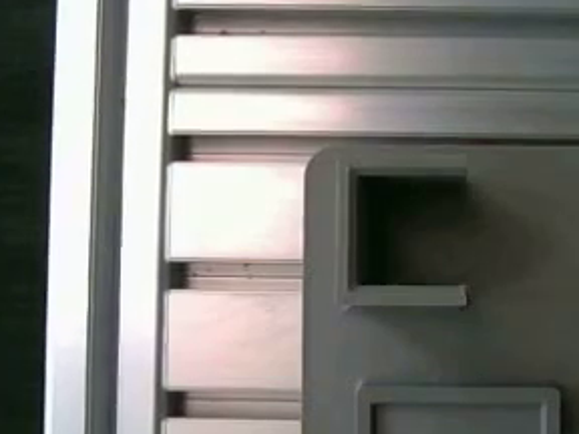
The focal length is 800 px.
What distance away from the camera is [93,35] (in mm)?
266

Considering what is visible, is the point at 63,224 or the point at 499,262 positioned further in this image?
the point at 63,224

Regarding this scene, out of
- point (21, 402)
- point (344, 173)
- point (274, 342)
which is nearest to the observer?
point (344, 173)

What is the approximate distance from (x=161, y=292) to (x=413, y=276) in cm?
7.9

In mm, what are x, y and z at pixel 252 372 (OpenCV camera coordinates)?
(-11, 48, 250)

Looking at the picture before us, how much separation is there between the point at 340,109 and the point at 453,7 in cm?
4.8

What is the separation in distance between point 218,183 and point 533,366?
4.42 inches

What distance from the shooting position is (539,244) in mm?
231

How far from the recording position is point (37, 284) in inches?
46.36

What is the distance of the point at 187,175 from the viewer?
10.18 inches

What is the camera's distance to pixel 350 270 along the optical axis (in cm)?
20.3

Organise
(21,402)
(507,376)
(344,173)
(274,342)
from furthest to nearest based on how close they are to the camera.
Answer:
(21,402)
(274,342)
(507,376)
(344,173)

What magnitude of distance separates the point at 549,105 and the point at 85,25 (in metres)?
0.148

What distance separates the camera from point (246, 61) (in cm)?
25.9

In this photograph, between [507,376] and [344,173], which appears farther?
[507,376]

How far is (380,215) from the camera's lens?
24.0 cm

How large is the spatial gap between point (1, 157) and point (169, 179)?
101.6 cm

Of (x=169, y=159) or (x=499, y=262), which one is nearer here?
(x=499, y=262)

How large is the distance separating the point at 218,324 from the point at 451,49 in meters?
0.113

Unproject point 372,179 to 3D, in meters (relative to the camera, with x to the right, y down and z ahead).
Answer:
(0.023, -0.010, 0.217)

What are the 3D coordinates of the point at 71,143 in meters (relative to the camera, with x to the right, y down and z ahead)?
(-0.067, -0.023, 0.265)

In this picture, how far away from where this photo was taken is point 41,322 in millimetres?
1171

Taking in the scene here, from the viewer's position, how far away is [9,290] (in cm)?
118.3
